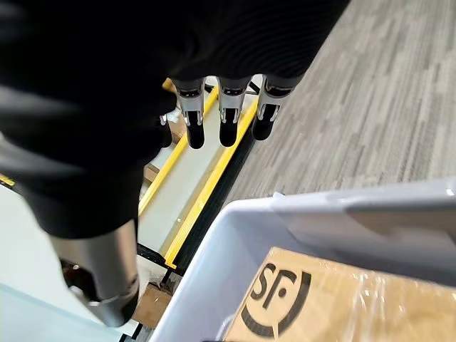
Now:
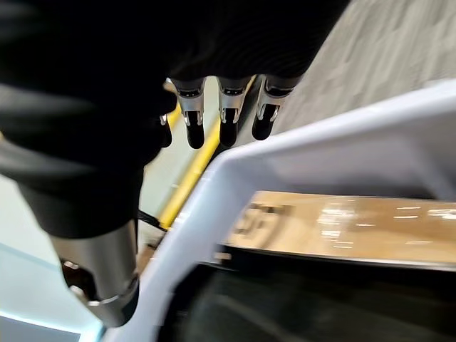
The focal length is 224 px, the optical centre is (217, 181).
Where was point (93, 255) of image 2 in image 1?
on the gripper
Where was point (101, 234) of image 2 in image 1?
on the gripper
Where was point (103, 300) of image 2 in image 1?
on the gripper
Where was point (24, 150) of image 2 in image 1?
on the gripper
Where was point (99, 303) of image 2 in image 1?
on the gripper
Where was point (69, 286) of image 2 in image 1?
on the gripper
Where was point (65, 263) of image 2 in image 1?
on the gripper
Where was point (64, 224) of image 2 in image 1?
on the gripper
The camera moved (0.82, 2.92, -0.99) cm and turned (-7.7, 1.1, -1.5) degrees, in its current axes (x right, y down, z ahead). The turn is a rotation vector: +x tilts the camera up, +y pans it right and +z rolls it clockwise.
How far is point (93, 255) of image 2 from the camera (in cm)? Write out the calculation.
Match in image 1: it moves with the camera, so can't triangulate
Depth by eye ≈ 6.6 cm
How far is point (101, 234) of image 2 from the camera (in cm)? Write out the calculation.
Match in image 1: it moves with the camera, so can't triangulate
Depth by eye ≈ 6.3 cm
